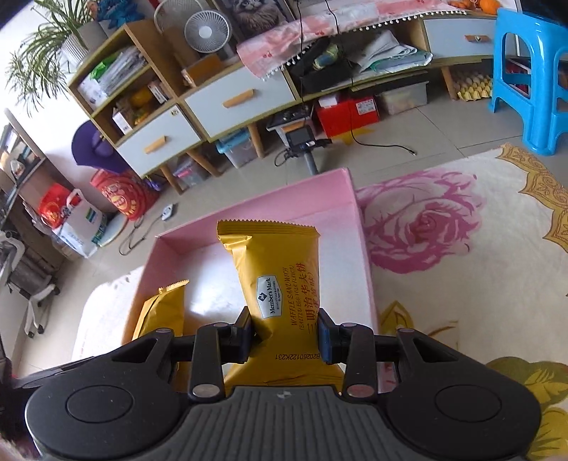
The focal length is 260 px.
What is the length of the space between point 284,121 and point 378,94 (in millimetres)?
378

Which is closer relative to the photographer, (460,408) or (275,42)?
(460,408)

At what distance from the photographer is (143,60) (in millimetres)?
643

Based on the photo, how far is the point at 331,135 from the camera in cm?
92.5

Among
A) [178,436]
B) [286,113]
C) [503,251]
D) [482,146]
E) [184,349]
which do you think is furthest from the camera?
[286,113]

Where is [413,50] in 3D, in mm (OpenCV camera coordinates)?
(446, -701, 643)

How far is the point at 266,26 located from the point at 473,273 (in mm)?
1124

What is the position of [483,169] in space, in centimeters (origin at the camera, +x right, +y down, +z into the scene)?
(21.6, -8.9, 21.8)

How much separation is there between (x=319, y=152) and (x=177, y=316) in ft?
2.736

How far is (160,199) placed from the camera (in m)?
1.253

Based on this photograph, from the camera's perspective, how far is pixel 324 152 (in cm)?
90.6

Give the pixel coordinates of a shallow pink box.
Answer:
(359, 227)

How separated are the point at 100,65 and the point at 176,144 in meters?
0.486

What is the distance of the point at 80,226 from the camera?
1.233m

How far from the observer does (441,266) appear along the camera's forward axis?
0.186 metres

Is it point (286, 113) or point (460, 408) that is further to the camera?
point (286, 113)

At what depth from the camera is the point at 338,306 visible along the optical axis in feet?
0.672

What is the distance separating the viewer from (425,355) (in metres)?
0.073
